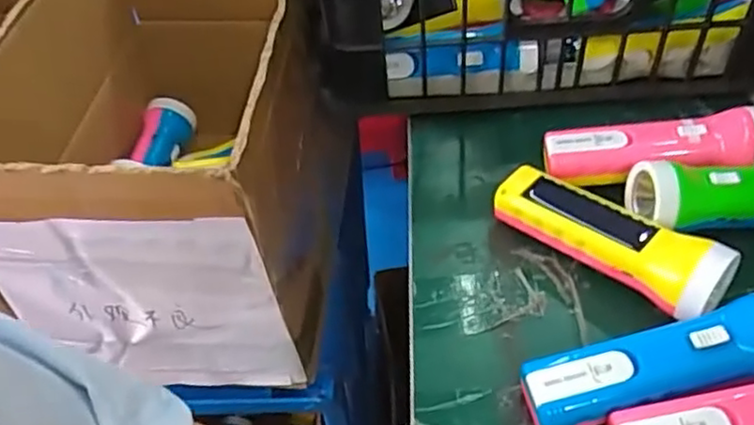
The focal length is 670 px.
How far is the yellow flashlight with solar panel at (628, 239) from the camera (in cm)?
45.1
